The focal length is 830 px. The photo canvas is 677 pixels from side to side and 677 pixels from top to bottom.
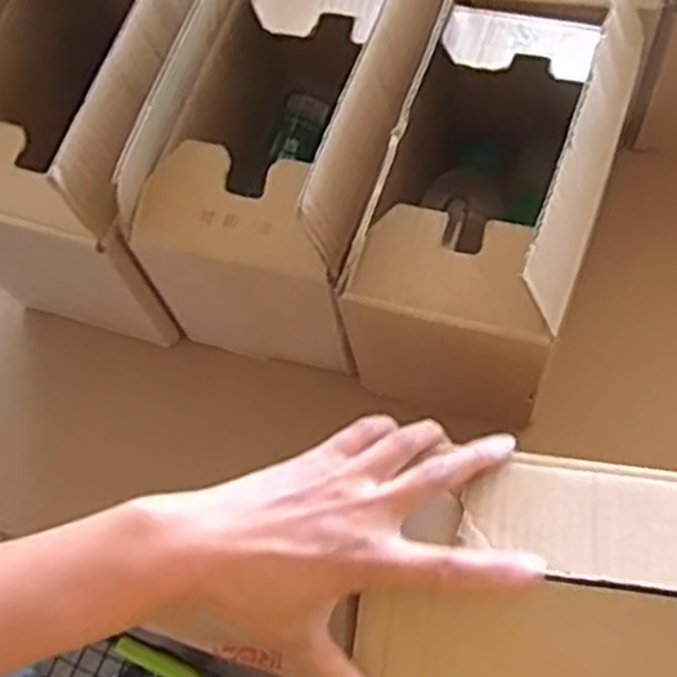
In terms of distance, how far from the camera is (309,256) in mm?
515

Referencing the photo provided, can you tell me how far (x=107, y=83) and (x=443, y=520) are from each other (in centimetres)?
31.2

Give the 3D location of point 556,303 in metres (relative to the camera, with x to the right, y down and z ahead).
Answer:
(0.124, -0.019, 0.462)

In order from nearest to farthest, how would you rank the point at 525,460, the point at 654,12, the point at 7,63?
the point at 525,460 → the point at 654,12 → the point at 7,63

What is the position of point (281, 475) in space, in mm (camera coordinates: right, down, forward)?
(-27, 67, 402)

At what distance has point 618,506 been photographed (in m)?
0.403

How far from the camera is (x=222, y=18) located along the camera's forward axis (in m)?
0.572

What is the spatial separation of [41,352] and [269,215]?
26.8 centimetres

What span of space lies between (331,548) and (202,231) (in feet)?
0.734

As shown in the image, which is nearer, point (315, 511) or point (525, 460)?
point (315, 511)

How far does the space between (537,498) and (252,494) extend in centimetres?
14.3

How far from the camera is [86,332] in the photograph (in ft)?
2.214

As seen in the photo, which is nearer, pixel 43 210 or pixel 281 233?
pixel 281 233

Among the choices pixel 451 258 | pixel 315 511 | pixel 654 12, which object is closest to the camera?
pixel 315 511

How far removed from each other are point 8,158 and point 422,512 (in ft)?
1.139

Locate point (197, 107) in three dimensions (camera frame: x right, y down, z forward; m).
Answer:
(-0.090, -0.151, 0.566)

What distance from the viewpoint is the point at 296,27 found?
1.835 ft

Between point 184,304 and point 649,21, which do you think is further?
point 184,304

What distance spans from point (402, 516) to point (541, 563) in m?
0.071

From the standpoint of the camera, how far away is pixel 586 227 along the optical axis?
19.02 inches

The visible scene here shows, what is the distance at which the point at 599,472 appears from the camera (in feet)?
1.380

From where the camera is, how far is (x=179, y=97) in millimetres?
550

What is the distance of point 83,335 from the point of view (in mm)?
675
